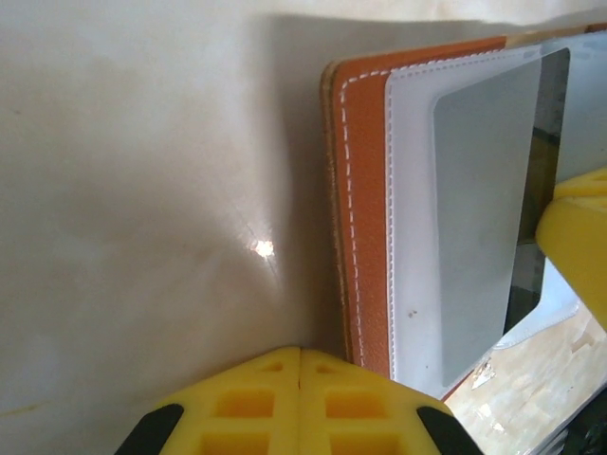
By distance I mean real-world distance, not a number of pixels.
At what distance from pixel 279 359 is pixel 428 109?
0.061 m

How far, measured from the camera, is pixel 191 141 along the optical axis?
63 millimetres

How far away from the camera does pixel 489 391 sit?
0.539 feet

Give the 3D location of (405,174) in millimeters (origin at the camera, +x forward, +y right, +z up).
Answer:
(76, 22, 11)

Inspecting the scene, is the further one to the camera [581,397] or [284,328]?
[581,397]

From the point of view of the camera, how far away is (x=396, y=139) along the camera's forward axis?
0.071 metres

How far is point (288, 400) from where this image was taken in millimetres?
65

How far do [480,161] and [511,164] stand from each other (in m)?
0.016

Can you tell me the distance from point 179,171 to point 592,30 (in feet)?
0.412

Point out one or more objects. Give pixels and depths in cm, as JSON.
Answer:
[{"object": "open holder", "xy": [365, 218], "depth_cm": 7.2}]

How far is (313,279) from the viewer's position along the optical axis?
8.7cm

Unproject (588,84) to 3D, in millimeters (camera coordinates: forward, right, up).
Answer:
(110, 87, 44)

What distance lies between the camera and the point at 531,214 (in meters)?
0.112

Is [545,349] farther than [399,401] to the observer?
Yes

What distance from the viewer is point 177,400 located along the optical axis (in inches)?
2.56

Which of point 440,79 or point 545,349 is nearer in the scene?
point 440,79

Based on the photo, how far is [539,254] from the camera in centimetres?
12.0

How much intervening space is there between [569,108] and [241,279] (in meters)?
0.107
